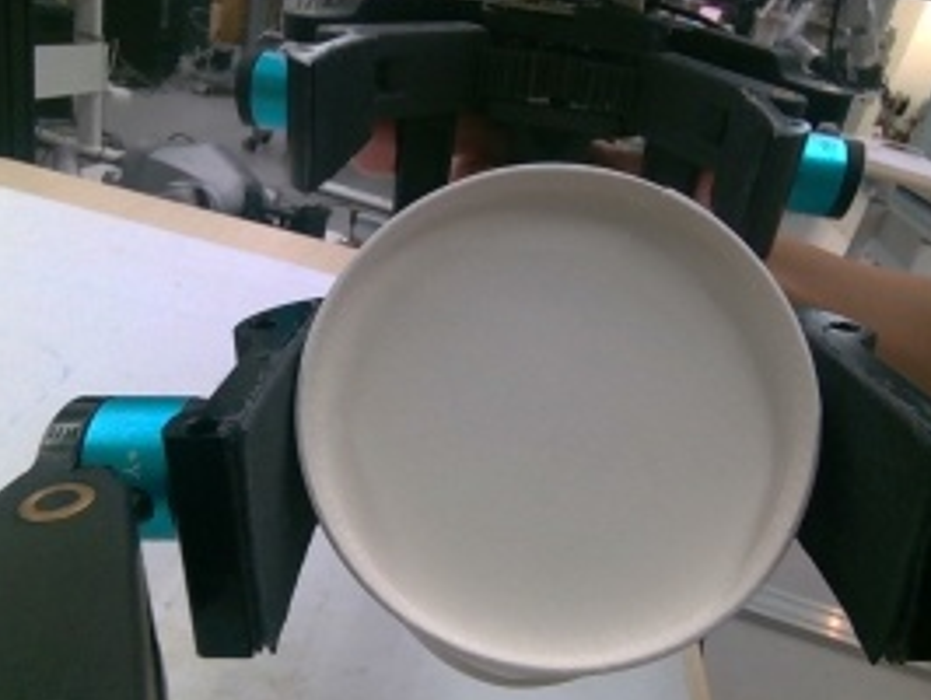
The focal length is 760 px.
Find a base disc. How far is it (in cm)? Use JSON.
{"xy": [551, 414], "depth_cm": 8.5}
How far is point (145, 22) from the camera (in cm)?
339.3
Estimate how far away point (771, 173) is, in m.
0.14
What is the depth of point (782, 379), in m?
0.08
